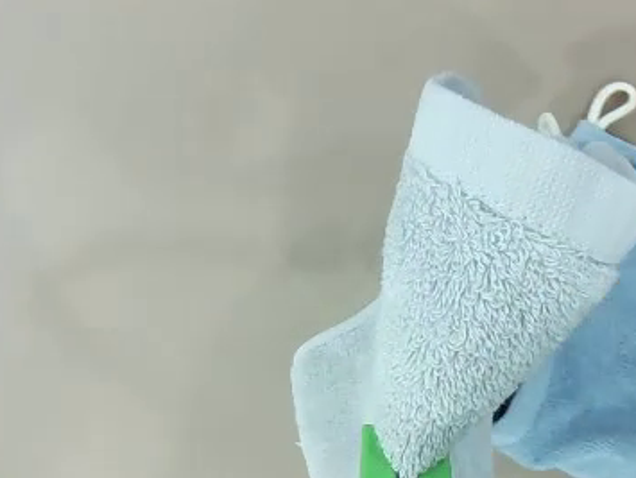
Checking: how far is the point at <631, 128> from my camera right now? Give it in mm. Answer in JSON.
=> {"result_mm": 334}
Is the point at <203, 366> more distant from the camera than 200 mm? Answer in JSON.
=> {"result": true}
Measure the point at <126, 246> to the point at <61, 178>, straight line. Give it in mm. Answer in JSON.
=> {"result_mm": 83}
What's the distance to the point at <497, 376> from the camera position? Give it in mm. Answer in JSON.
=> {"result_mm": 123}
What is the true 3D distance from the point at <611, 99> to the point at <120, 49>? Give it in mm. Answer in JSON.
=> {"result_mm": 339}
